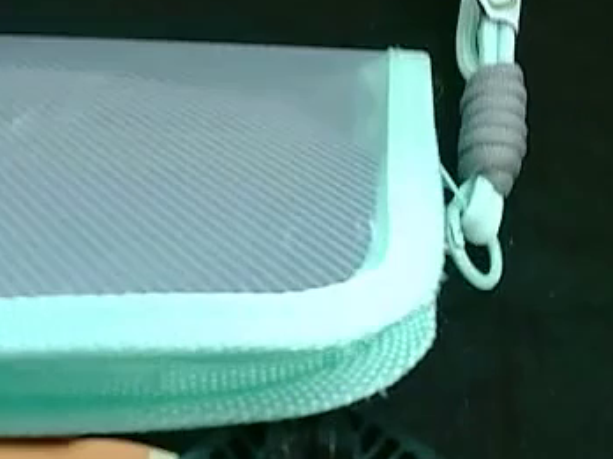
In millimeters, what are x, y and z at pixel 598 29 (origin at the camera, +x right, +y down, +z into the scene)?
(87, -60, 240)

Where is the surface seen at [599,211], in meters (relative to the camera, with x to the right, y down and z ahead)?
(0.077, -0.005, 0.207)

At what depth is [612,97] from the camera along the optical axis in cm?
22.6

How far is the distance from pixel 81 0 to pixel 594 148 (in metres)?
0.160

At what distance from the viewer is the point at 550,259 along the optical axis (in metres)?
0.201

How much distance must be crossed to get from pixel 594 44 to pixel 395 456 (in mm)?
168

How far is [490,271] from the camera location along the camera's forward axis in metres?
0.195

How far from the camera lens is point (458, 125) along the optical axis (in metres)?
0.222

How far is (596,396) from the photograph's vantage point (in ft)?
0.591

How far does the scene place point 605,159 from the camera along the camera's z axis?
21.5 cm

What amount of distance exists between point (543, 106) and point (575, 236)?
0.140ft

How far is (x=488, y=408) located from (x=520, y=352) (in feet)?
0.055

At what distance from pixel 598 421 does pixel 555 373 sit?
1.4cm

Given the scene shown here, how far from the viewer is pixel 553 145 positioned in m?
0.219

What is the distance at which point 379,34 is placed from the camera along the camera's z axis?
243mm

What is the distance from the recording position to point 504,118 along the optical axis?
19.8 cm

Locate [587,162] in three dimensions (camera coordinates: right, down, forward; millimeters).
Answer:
(76, -18, 215)
